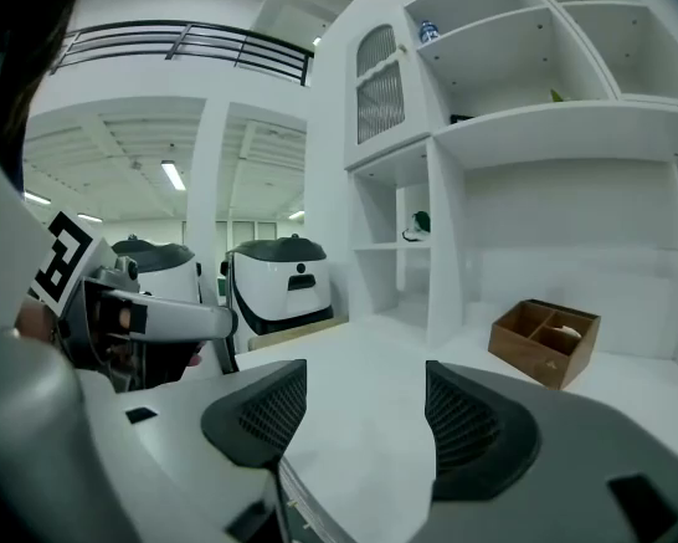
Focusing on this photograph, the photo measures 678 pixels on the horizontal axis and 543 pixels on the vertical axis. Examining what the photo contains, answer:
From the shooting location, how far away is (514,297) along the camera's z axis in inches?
16.67

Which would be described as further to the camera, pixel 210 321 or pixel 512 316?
pixel 512 316

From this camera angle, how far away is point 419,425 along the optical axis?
0.650 feet

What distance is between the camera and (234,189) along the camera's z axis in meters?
3.406

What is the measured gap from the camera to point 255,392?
0.060 metres

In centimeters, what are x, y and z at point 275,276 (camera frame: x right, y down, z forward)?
(-31.2, 2.4, 90.2)

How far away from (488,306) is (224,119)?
2.134 meters

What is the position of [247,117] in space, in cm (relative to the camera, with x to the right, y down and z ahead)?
(-90.5, -145.2, 142.5)

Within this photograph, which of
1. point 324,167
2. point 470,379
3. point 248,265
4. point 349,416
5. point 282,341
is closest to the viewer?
point 470,379

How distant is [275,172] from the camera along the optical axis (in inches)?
114.46

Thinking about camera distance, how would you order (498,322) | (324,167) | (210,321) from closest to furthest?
1. (210,321)
2. (498,322)
3. (324,167)

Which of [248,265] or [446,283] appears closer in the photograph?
[446,283]

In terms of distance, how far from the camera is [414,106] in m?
0.346

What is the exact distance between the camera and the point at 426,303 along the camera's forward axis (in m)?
0.635

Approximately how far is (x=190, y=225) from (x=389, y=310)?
149.7cm

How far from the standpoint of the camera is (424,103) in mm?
325

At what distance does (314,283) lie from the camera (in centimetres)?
104.5

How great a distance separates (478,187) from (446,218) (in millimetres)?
278

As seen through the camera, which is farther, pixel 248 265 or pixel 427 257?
pixel 248 265

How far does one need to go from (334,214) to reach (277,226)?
13.744ft

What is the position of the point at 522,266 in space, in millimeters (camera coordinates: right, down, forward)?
(532, -14, 402)

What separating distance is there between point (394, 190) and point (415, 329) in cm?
51.6

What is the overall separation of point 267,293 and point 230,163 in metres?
2.676
